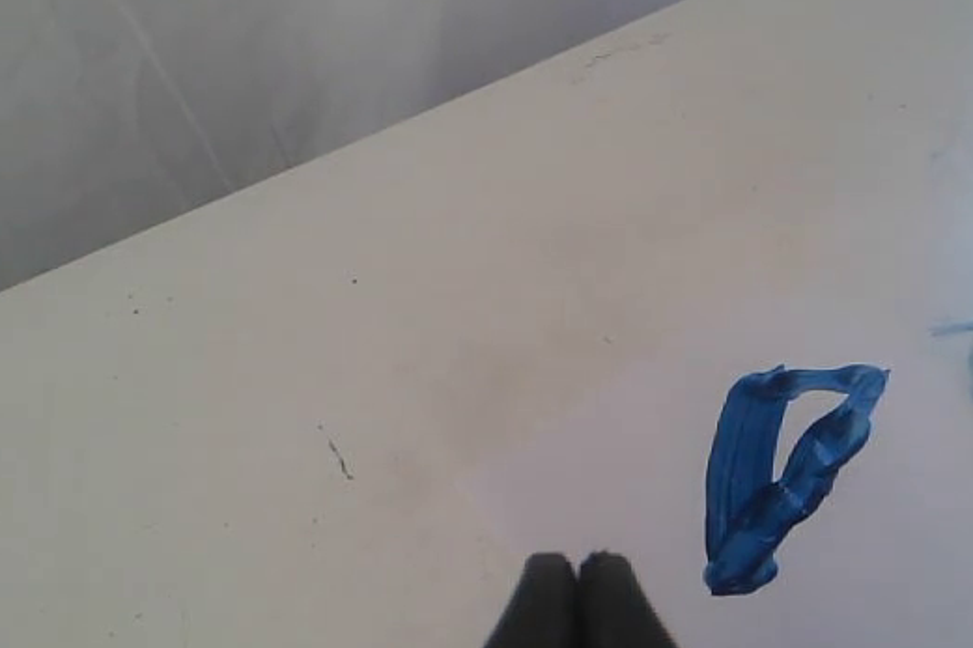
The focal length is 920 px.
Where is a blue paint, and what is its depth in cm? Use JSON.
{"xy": [755, 510], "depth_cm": 39.1}
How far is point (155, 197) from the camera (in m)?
0.637
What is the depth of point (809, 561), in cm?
37.3
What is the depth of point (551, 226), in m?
0.560
